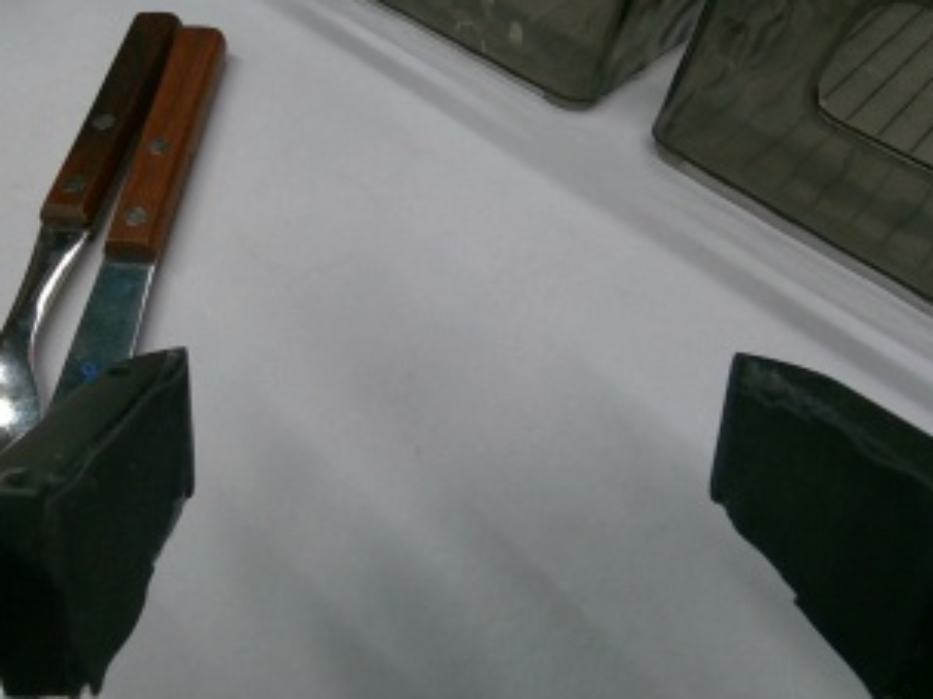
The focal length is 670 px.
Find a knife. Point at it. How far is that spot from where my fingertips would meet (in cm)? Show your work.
Where the fingertips would meet: at (438, 373), depth ≈ 11.2 cm
Knife: at (106, 335), depth ≈ 15.1 cm
Forward = object depth − fingertip depth = 15.1 − 11.2 = 3.9 cm
Right of the fingertips ≈ -7.2 cm
Down from the fingertips ≈ -0.6 cm
Straight-line distance = √(forward² + right² + down²) = √(3.9² + (-7.2)² + (-0.6)²) = 8.2 cm
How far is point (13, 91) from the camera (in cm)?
21.3
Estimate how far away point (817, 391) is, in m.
0.078
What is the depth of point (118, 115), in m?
0.190
